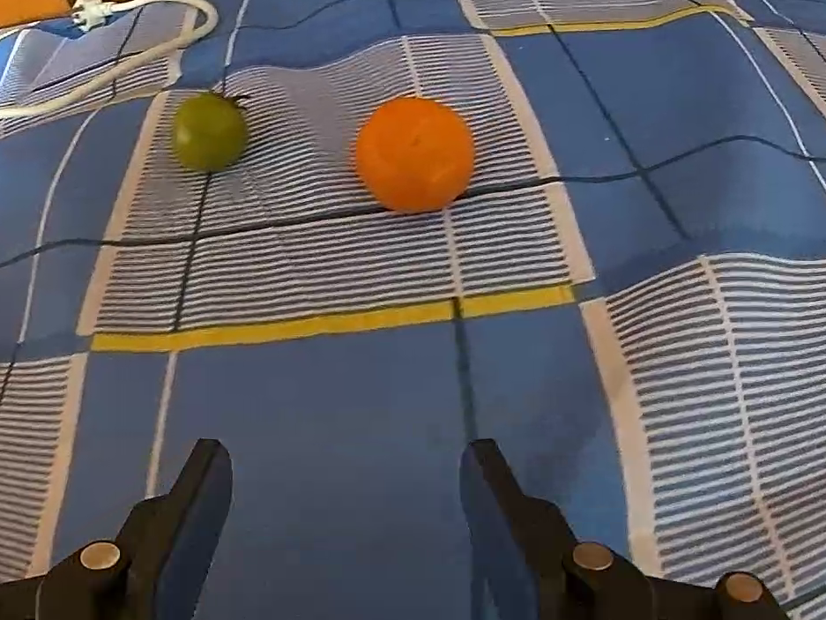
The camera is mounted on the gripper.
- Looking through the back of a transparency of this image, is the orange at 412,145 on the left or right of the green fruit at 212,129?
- Left.
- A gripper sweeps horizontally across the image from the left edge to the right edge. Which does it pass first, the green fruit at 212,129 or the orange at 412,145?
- The green fruit.
